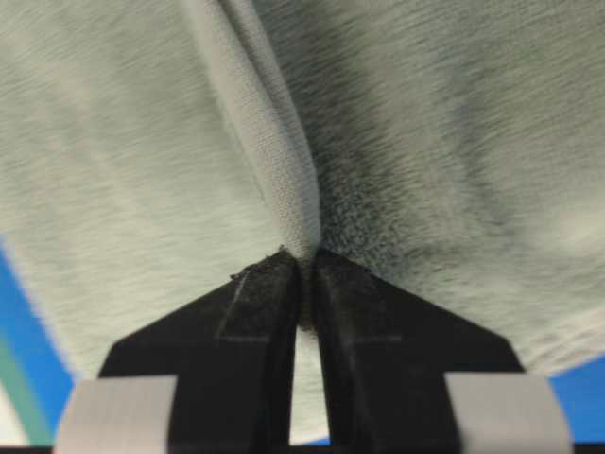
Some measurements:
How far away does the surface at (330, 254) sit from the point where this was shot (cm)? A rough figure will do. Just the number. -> 14
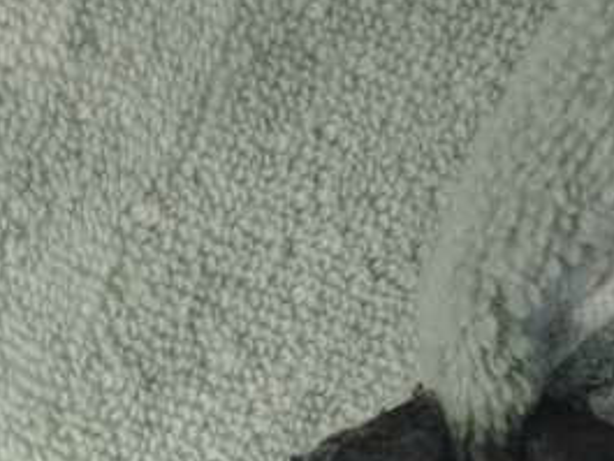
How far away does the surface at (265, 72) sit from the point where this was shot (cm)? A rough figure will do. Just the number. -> 18
